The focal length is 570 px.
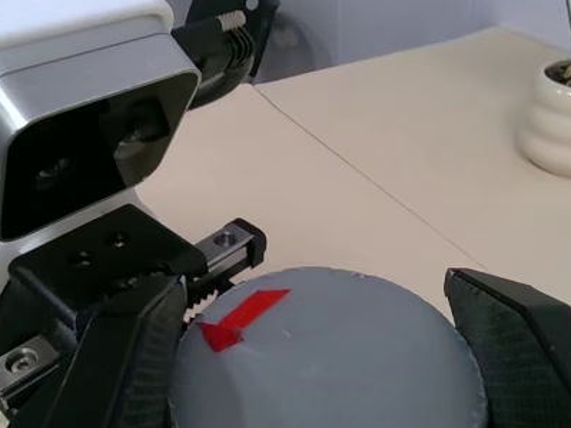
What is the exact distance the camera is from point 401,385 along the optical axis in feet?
0.268

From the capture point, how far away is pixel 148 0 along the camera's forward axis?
0.105 meters

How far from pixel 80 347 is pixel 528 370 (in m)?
0.059

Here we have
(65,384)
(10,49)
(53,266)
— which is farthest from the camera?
(53,266)

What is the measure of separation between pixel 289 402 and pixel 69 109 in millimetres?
58

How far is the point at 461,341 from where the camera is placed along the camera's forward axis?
0.298ft

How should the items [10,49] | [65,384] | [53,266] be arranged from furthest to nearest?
[53,266], [10,49], [65,384]

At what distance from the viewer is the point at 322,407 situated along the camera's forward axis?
7.9cm

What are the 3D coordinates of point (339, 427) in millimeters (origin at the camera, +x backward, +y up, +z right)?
(-76, -29, 7)

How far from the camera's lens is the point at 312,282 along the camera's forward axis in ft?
0.334

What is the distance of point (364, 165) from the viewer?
55.8cm

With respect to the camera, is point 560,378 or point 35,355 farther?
point 35,355

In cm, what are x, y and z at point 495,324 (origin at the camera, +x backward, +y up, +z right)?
(-8.7, -1.7, 3.2)

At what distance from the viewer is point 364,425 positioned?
7.7 centimetres

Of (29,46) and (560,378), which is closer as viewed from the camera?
(560,378)

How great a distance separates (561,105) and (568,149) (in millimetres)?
40

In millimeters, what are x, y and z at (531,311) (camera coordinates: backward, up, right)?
(-79, -14, 34)

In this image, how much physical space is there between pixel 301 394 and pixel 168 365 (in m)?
0.021

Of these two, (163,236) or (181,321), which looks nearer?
(181,321)

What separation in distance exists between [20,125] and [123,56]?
0.074ft

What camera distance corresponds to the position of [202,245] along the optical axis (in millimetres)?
156

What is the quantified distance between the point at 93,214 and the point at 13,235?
0.031 meters

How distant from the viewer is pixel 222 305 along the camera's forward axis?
0.099 m
